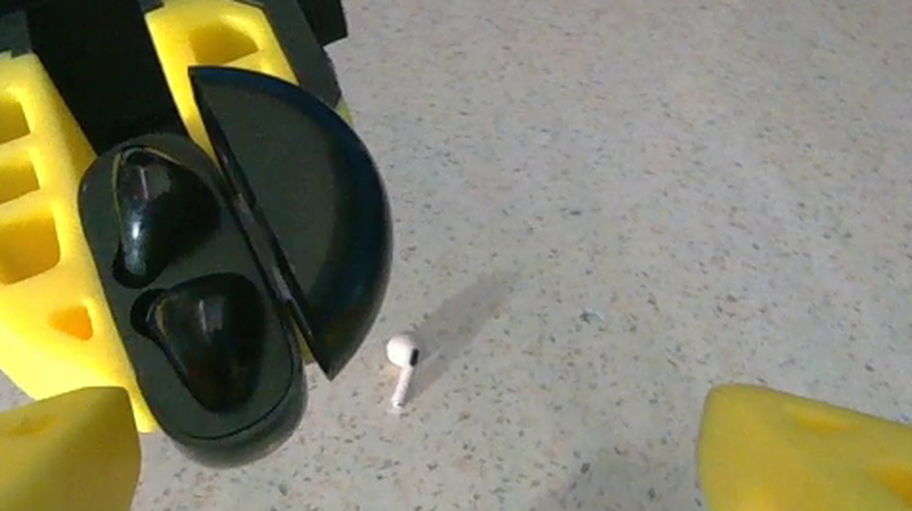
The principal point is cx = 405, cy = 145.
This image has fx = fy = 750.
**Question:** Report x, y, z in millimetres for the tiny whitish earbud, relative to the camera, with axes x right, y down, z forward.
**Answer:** [1, 92, 317]

